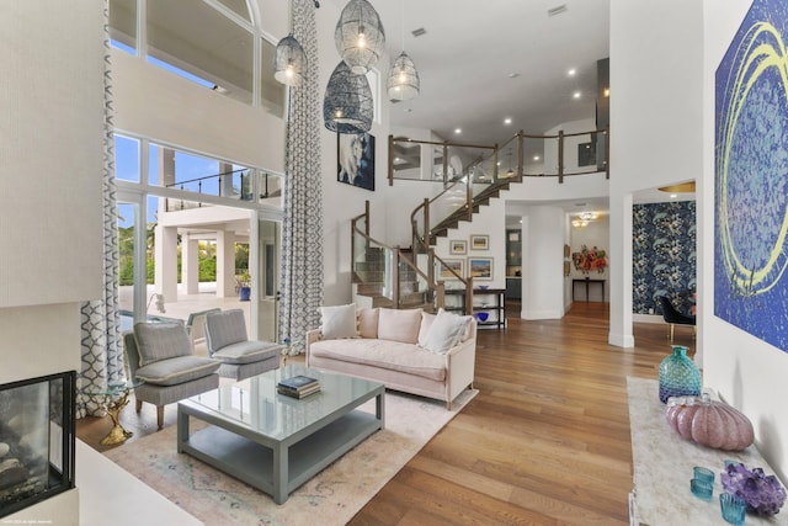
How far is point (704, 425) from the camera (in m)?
1.303
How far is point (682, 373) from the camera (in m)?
1.664
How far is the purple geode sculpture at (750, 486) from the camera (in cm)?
97.6
